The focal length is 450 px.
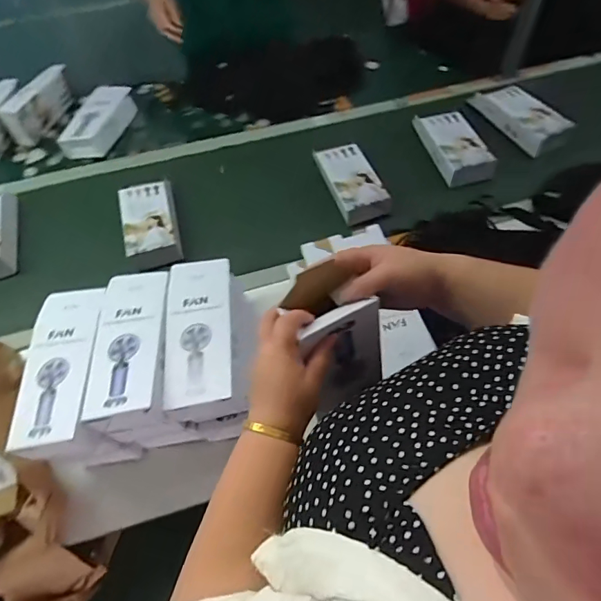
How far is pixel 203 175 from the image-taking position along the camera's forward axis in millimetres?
1171

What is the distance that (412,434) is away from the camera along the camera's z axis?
1.020 feet

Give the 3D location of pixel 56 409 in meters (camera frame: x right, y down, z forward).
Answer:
(-0.318, 0.143, 0.587)

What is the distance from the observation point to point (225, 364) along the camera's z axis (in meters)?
0.613

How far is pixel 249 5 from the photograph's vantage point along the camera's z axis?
97.4cm

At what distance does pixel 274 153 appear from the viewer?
116.3 centimetres

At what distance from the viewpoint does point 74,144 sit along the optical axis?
40.27 inches

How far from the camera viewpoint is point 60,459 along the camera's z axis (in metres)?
0.661

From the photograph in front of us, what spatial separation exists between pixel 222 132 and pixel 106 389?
69.1 centimetres

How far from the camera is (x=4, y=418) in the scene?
637 millimetres

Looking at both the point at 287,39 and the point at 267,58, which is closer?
the point at 287,39

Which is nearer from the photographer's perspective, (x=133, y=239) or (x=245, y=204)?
(x=133, y=239)

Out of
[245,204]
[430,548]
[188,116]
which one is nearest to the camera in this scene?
[430,548]

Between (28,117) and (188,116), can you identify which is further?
(188,116)

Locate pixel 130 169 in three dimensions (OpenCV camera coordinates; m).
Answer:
(-0.402, -0.309, 1.065)

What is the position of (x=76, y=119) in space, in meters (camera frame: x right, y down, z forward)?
(-0.518, -0.417, 1.042)

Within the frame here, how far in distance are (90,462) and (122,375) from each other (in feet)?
0.622

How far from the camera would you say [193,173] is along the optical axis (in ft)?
3.787

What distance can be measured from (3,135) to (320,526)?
1.142 meters

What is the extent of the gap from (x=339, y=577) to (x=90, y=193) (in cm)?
104.9

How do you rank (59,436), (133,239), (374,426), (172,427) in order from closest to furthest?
(374,426) < (59,436) < (172,427) < (133,239)

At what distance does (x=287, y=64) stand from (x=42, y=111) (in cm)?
62.8

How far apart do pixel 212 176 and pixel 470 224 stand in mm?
656
